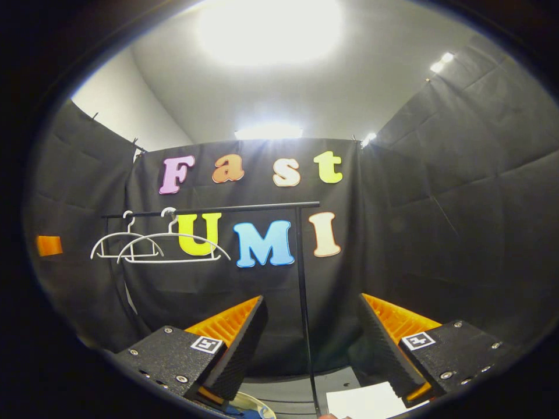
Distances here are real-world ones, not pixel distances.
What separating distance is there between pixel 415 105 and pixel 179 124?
3.46m

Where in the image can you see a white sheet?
(367, 401)

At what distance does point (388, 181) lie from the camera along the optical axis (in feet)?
2.75

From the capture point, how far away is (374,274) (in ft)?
2.84

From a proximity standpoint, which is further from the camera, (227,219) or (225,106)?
(225,106)

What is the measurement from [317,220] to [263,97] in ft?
7.47

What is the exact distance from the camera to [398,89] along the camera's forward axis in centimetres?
164.9

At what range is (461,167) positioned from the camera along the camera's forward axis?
359mm

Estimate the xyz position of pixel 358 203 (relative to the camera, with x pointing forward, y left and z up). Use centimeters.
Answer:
(109.5, -49.4, 4.6)

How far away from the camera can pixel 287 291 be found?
97.9 cm

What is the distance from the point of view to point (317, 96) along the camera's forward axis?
214.1 cm

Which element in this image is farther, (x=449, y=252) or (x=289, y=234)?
(x=289, y=234)

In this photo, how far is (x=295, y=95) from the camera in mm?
2172

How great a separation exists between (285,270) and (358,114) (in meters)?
2.78

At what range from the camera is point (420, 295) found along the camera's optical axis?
484 millimetres

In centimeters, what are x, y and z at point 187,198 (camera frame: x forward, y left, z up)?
(114.4, 62.6, 8.8)

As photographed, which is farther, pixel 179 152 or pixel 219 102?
pixel 219 102

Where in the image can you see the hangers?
(126,244)

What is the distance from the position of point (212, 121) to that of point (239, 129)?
52.8 centimetres
